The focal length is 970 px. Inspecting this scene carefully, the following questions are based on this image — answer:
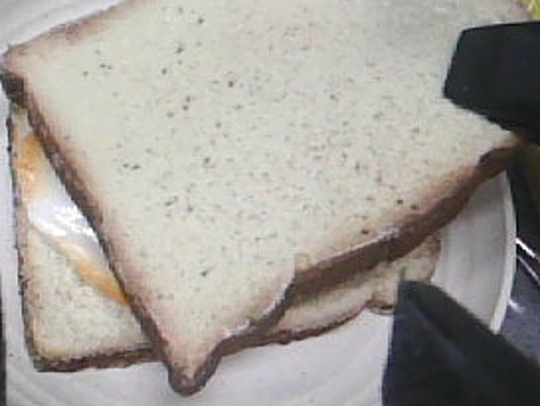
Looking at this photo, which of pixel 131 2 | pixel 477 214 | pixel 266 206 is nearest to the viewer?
pixel 266 206

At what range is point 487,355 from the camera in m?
0.098

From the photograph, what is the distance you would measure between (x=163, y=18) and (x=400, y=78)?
0.072m

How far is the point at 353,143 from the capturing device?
27.8 centimetres

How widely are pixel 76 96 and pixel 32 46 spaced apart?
0.021 meters

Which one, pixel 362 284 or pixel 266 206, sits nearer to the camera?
pixel 266 206

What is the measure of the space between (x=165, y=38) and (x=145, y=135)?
33 mm

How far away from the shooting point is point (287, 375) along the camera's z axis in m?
0.295

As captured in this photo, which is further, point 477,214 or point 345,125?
point 477,214

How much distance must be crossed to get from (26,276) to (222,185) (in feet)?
0.204

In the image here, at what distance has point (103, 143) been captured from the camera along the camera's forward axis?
0.881ft

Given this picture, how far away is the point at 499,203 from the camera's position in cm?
31.8

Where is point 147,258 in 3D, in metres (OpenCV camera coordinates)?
(-0.033, 0.015, 0.262)

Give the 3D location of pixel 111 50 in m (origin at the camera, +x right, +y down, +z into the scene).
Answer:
(-0.045, -0.044, 0.273)

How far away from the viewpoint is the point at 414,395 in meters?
0.107

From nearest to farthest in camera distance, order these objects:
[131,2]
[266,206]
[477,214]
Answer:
1. [266,206]
2. [131,2]
3. [477,214]

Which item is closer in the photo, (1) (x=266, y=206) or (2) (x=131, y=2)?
(1) (x=266, y=206)

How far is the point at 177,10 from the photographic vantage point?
28.9 cm

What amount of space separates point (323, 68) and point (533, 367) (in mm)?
196

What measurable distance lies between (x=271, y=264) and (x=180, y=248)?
0.025m

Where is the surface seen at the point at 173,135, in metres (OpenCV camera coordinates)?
(-0.027, -0.019, 0.270)

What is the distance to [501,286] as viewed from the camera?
0.302 m

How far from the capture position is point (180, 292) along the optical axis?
10.27 inches
